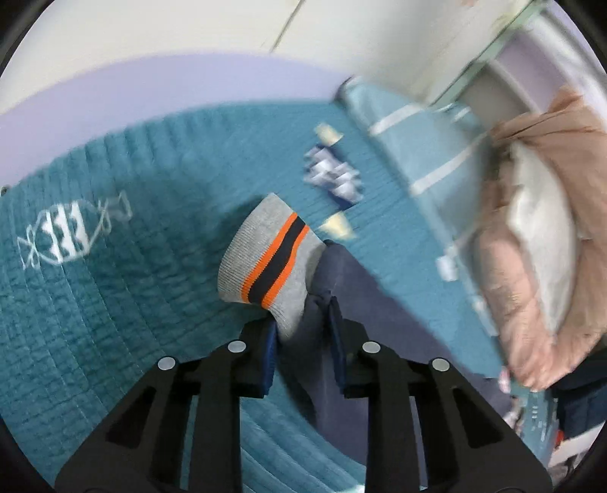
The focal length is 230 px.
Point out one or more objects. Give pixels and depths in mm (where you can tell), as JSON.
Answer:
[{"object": "white wall", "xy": [151, 30]}, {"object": "navy sleeve", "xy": [359, 295], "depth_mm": 175}]

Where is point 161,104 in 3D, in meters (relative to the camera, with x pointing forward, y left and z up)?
(0.141, 0.120, 0.119)

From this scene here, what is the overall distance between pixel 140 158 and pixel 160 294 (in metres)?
0.114

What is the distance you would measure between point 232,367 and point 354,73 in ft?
1.116

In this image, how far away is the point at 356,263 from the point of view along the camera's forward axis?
0.182m

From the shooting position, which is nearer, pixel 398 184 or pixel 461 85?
pixel 398 184

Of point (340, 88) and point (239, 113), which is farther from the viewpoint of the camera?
point (340, 88)

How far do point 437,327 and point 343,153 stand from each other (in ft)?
0.762

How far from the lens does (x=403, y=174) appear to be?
0.297 m

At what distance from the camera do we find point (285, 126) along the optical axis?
227mm

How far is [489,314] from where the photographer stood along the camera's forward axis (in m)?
0.276

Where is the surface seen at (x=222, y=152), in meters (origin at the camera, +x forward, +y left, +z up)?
(0.185, 0.071, 0.083)

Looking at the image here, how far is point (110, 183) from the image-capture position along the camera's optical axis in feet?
0.415

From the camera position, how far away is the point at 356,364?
0.071 meters

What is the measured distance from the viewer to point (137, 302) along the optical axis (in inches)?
4.37

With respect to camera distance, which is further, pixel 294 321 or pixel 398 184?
pixel 398 184

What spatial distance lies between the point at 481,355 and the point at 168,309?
0.411m

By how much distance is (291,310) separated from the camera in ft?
0.371
